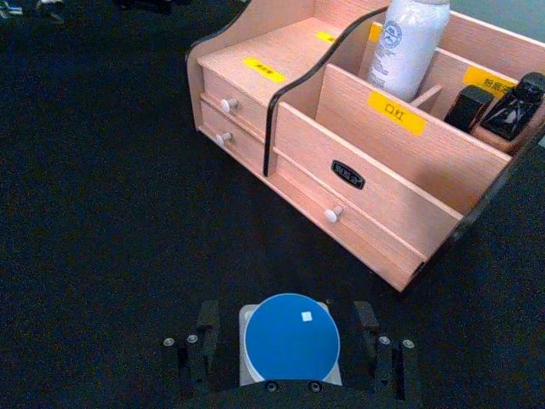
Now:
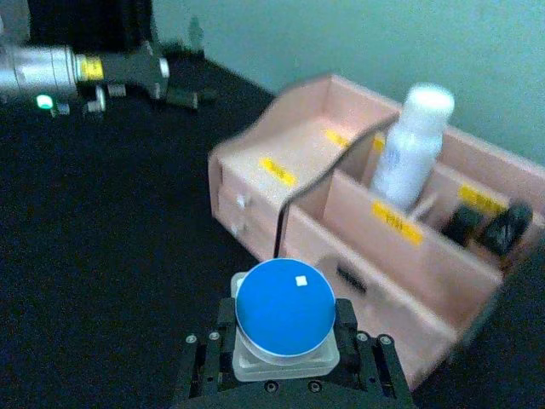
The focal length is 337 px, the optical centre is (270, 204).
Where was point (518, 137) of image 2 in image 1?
[528, 27]
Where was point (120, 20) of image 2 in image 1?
out of view
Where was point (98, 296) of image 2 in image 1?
[77, 213]
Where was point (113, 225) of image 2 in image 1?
[87, 143]
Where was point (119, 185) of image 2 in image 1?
[90, 102]
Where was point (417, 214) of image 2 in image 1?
[419, 103]
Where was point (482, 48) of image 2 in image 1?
out of view
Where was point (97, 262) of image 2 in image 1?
[73, 179]
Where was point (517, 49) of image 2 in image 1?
out of view
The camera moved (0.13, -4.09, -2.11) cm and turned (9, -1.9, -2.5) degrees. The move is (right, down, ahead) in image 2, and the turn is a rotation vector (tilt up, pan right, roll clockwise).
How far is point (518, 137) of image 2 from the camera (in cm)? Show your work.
Match in image 1: (528, 27)
Lens distortion: small
Without the rotation = (528, 27) rotated by (-9, 1.9, 2.5) degrees = (535, 97)
Parallax in y = 97 - 137 = -40 px
Pixels from centre = 97 - 204 = -107 px
Depth = (focal length * move down - pixels from centre * move ahead) / parallax = (337 * (-4.09) - (-107) * (-2.11)) / (-40) = (-1378.33 - 225.77) / (-40) = -1604.1 / (-40) = 40.1 cm
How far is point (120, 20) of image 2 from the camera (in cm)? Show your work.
Match in image 1: out of view, so can't triangulate
Depth by eye: about 87.8 cm
